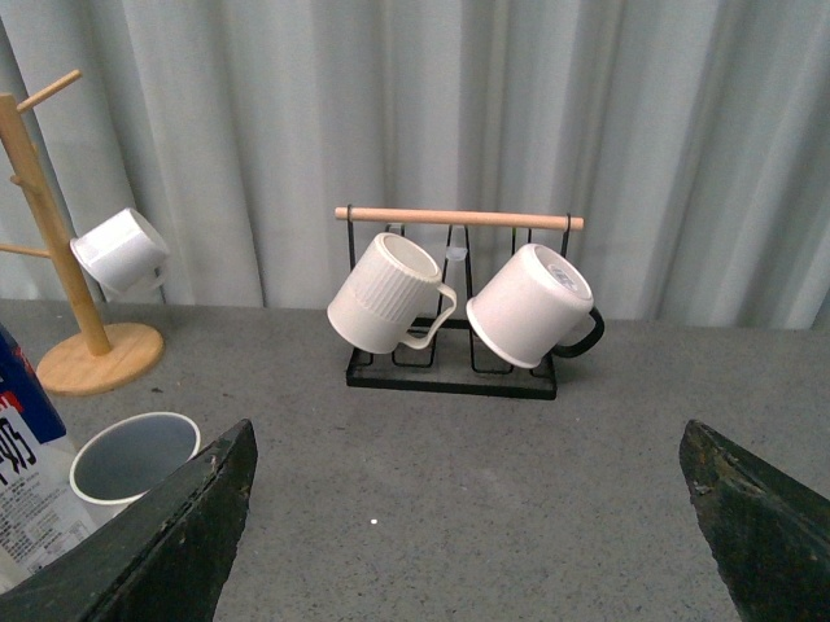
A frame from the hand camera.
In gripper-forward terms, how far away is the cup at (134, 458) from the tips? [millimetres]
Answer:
198 mm
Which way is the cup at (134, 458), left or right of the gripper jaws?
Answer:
Left
